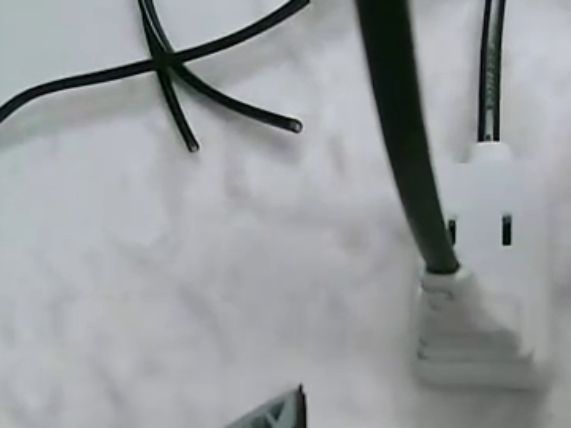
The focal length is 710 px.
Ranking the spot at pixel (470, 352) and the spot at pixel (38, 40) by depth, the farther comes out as the spot at pixel (38, 40).
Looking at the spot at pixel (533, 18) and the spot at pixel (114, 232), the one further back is the spot at pixel (114, 232).
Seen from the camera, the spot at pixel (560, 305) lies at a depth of 6.2 inches.
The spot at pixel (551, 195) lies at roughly 6.6 inches from the camera.
